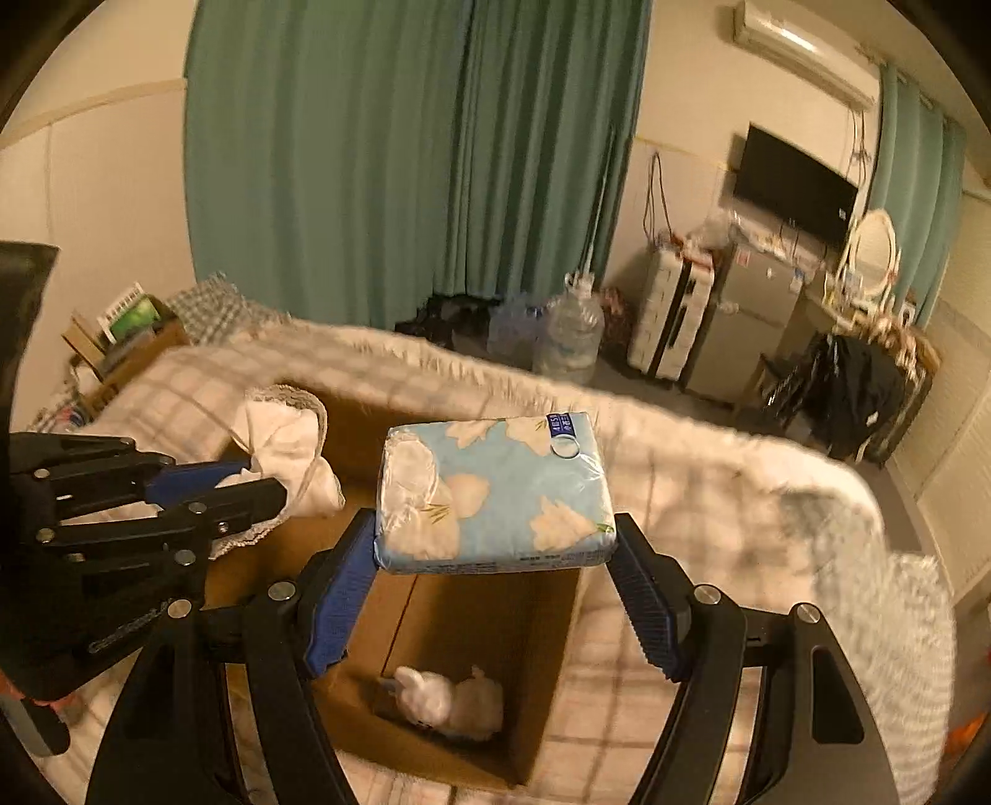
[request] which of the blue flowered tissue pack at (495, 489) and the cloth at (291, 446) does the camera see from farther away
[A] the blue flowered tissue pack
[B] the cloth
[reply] [B] the cloth
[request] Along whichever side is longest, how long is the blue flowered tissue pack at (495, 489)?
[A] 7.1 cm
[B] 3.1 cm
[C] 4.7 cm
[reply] [A] 7.1 cm
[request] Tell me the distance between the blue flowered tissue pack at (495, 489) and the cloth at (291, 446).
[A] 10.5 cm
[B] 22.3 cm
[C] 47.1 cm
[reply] [A] 10.5 cm
